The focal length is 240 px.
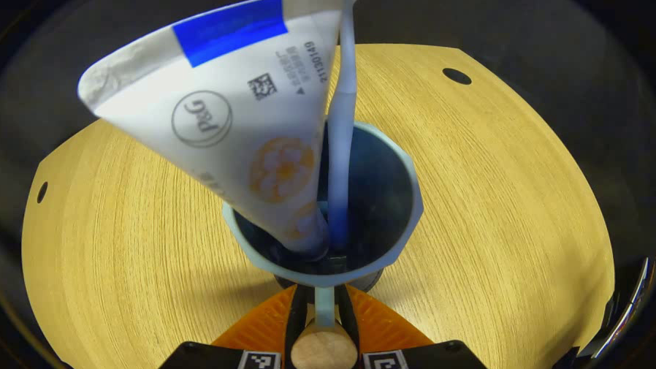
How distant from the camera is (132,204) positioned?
222mm

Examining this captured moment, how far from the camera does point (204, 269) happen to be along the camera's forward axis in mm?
189

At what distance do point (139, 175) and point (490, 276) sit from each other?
455 mm

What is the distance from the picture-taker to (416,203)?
0.098 m

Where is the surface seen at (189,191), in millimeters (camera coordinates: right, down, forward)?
(-159, 8, 233)

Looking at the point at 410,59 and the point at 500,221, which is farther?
the point at 410,59

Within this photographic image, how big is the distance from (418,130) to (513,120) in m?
0.224

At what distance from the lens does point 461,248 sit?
0.655 ft

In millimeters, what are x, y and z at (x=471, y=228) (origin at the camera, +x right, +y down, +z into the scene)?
(154, 52, 211)

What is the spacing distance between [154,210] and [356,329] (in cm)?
26.2

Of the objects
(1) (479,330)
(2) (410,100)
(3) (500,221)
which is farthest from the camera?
(2) (410,100)

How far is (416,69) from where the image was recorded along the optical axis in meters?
0.356

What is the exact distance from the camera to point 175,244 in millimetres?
201

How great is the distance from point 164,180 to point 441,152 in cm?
34.8

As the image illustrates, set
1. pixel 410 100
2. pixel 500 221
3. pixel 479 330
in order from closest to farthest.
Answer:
pixel 479 330 → pixel 500 221 → pixel 410 100

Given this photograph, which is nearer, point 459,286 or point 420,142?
point 459,286

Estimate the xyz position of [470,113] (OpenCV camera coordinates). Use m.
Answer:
(0.224, -0.128, 0.300)

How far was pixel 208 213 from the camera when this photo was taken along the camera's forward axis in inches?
8.67

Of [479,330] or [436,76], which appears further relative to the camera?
[436,76]

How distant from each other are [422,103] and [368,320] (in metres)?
0.323

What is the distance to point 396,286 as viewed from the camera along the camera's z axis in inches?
7.26

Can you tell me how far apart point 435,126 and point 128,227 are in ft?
1.401

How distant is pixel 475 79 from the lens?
0.358 metres
